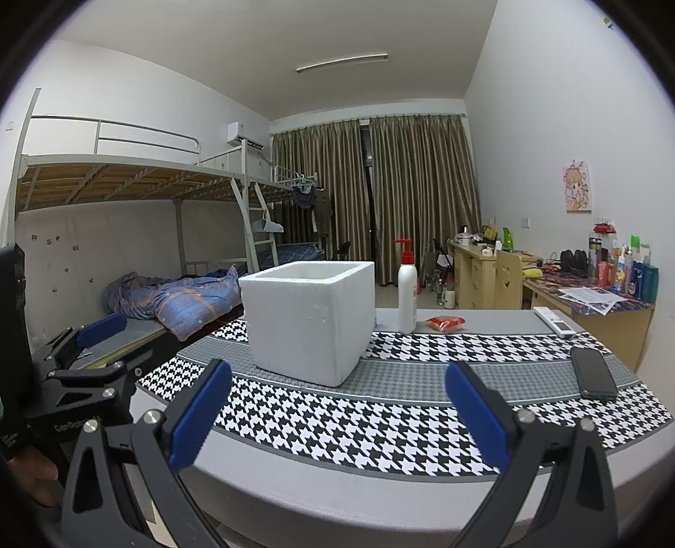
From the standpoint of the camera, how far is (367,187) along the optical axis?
12.788 ft

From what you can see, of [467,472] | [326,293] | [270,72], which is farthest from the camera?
[270,72]

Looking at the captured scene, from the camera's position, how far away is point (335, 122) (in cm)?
366.4

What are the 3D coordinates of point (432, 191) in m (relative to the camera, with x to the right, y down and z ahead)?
(1.439, -1.456, 3.567)

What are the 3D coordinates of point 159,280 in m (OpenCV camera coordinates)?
(-1.604, -0.064, 1.928)

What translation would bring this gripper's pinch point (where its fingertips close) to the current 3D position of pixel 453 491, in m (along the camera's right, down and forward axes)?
(0.107, 0.155, 0.038)

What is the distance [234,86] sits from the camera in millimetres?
2586

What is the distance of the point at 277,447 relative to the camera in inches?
9.76

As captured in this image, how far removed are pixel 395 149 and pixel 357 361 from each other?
3.948 m

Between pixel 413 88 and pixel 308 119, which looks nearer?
pixel 413 88

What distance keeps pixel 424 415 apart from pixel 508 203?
279.8cm

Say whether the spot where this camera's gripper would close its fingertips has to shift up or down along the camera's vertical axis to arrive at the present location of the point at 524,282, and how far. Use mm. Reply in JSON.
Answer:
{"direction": "up", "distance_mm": 59}

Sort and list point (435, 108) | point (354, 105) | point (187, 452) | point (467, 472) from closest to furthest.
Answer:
point (187, 452) → point (467, 472) → point (435, 108) → point (354, 105)

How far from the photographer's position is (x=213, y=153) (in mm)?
2795

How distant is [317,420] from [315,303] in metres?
0.153

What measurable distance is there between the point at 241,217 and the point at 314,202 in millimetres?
1131

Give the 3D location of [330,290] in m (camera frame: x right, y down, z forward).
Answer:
(-0.010, 0.004, 0.327)

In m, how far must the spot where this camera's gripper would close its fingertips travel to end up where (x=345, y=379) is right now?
0.273

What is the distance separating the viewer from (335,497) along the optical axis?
0.181 meters

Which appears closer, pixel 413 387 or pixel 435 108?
pixel 413 387

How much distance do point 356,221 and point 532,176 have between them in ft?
9.108

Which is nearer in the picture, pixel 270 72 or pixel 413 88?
pixel 270 72

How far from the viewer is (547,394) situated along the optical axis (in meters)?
0.259

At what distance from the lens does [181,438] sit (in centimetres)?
6.1

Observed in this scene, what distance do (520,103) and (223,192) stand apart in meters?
3.140

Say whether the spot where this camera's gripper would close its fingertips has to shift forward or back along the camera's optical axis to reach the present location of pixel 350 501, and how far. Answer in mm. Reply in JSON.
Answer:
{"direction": "forward", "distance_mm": 45}

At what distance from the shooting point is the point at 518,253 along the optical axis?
6.095ft
